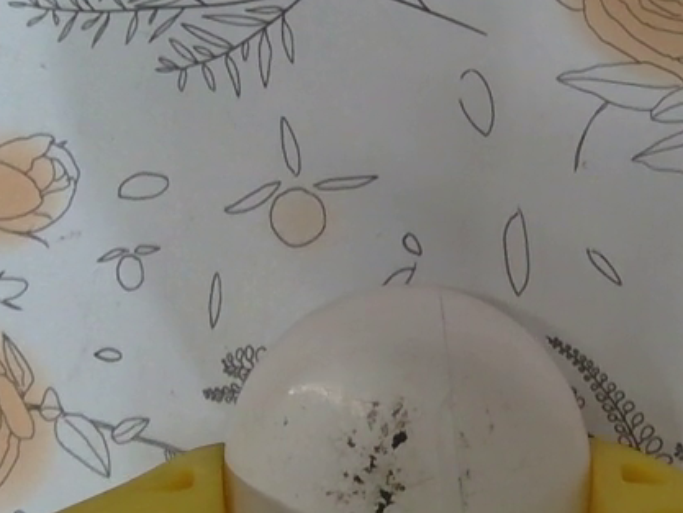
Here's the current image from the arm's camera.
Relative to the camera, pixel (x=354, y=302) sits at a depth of 8.8 cm.
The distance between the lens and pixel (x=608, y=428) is 9.6 cm.
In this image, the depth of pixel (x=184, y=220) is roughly 10.5 cm.
